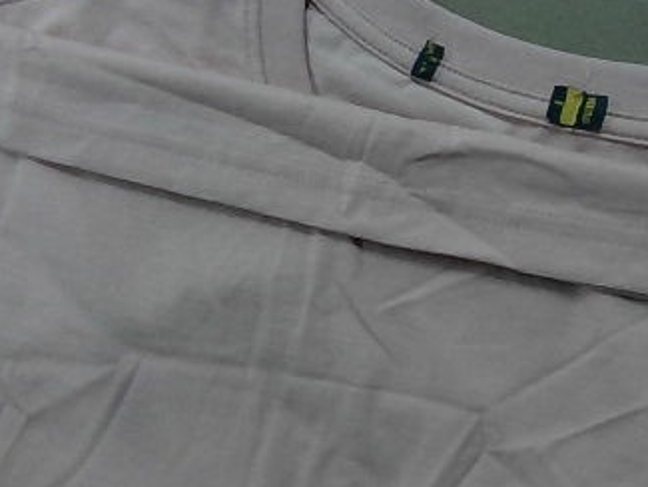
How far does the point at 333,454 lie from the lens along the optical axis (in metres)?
0.289

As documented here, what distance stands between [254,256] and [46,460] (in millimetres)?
98

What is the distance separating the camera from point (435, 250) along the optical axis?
0.929 ft

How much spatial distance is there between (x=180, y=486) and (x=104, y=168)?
10.9cm

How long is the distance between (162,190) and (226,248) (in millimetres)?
31

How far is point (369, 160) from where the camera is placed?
0.293 m

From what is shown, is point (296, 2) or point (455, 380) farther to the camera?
point (296, 2)

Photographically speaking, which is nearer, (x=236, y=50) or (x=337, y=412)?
(x=337, y=412)

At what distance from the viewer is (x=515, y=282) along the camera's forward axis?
27.7cm

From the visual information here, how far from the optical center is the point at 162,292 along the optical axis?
311mm

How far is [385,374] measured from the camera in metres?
0.286

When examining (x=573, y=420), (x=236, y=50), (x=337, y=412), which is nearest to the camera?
(x=573, y=420)

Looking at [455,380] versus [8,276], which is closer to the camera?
[455,380]

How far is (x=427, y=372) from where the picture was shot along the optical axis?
282 mm

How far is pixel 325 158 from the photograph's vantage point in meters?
0.297

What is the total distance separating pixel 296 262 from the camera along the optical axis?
29.7 centimetres

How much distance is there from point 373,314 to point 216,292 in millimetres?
53

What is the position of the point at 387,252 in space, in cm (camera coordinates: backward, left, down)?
(-29.0, -2.0, 0.3)

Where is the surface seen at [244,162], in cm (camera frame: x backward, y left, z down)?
(-30.5, 2.6, -2.6)

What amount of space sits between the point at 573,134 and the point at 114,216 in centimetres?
15.5

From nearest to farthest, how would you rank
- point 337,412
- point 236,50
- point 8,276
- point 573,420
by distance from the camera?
point 573,420, point 337,412, point 236,50, point 8,276

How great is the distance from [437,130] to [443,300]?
0.053 metres

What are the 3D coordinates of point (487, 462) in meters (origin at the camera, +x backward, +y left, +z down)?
(-0.274, -0.049, 0.066)
